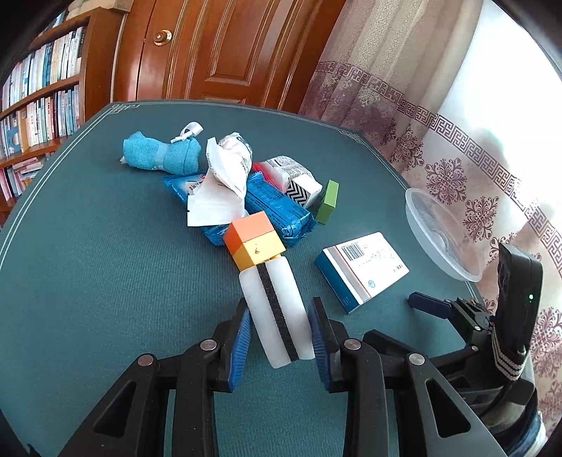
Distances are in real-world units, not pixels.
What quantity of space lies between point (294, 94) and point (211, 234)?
2.956ft

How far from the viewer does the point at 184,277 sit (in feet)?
0.529

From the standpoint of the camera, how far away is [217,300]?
0.160 metres

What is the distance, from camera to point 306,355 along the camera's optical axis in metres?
0.106

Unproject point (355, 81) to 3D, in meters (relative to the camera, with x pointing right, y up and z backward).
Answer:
(0.210, 0.479, -0.463)

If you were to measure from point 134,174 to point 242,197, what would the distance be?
0.166m

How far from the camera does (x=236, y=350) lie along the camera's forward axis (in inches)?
2.99

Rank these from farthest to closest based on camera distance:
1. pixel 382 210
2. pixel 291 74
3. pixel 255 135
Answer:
pixel 291 74 > pixel 255 135 > pixel 382 210

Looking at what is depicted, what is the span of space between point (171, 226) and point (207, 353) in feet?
0.502

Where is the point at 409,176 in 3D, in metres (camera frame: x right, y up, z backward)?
(0.338, 0.187, -0.483)

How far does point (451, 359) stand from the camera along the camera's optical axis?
10.1cm

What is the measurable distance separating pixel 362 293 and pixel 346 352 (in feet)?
0.397

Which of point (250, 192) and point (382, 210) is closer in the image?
point (250, 192)

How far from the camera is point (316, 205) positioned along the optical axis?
0.880 ft

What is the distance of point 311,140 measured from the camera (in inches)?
16.72

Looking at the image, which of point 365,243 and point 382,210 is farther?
point 382,210

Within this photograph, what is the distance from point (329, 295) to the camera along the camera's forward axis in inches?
7.67

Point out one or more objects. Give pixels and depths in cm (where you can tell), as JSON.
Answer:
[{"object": "patterned curtain", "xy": [439, 123], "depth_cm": 35.8}, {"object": "blue packet", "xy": [270, 207], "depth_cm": 20.7}, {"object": "rolled blue cloth", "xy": [158, 153], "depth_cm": 20.7}, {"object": "orange brick", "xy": [248, 229], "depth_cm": 16.4}, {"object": "yellow brick", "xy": [258, 253], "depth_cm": 16.1}, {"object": "wooden door", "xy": [225, 49]}]
